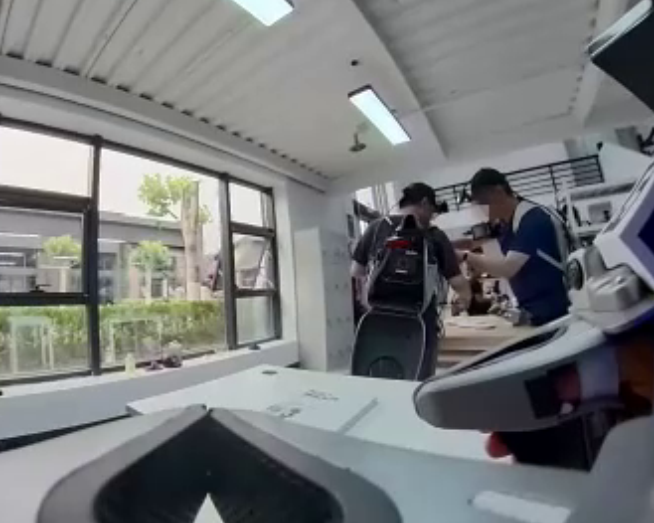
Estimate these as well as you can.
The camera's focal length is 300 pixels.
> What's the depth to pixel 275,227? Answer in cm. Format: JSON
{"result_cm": 425.9}
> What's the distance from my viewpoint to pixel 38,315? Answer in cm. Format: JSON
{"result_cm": 151.7}
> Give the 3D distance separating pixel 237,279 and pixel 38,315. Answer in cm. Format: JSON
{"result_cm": 233.2}
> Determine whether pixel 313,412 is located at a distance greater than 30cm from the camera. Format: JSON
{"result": true}
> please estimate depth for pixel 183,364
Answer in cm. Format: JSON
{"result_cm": 251.0}
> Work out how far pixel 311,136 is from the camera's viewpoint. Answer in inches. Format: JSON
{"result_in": 142.5}
